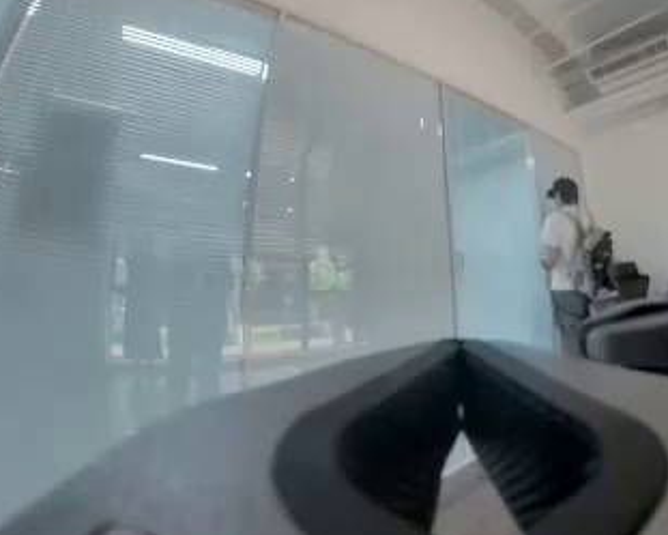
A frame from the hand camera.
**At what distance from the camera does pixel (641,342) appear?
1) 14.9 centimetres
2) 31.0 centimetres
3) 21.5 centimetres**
1

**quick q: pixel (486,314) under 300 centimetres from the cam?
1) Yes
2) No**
1

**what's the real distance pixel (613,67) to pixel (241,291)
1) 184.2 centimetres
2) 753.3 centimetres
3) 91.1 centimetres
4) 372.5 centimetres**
4

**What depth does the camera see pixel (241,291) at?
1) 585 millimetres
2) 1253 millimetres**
2

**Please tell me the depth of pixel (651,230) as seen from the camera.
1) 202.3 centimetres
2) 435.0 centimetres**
1

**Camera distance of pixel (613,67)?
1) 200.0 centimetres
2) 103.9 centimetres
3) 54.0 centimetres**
1

